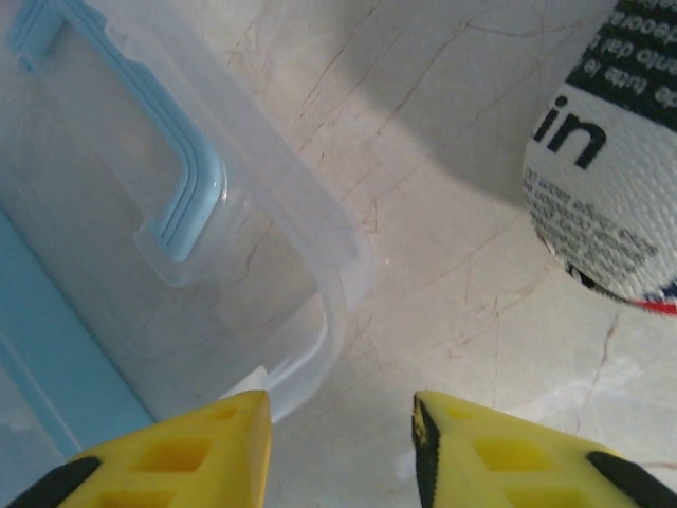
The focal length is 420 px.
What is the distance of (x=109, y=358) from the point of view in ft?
0.728

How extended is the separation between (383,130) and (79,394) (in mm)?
188

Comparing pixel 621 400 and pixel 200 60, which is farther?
pixel 200 60

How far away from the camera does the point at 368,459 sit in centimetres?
16.2

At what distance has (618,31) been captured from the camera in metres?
0.077

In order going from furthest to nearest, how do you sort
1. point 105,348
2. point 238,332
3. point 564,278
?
point 105,348, point 238,332, point 564,278

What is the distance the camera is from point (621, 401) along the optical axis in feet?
0.384

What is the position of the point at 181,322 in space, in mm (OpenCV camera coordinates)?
(-71, 31, 192)

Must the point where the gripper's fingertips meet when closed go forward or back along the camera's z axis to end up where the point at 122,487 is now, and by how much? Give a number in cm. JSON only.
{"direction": "back", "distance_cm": 3.5}

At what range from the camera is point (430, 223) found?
130mm

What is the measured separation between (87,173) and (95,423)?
0.119 metres

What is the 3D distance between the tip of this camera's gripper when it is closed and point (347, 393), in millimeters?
69

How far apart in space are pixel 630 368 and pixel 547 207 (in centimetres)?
6.0

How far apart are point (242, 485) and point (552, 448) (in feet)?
0.167

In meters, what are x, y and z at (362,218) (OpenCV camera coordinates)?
(0.010, -0.012, 0.139)

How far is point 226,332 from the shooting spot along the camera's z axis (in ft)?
0.593

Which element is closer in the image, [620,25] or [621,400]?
[620,25]

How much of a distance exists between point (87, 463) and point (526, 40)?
13.1cm

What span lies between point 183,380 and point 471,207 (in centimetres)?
15.7

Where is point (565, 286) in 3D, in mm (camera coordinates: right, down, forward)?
(66, 9, 117)

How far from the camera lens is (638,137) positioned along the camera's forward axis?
0.248 ft

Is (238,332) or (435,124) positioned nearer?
(435,124)

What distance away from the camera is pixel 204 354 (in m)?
0.190

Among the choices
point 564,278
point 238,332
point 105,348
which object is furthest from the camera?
point 105,348

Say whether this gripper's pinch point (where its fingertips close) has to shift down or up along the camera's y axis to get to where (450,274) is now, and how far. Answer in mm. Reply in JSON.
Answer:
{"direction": "up", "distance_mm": 29}

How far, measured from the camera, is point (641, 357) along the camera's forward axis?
112mm

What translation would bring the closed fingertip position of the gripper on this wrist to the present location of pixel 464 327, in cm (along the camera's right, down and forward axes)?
(4.0, -1.2, 4.0)
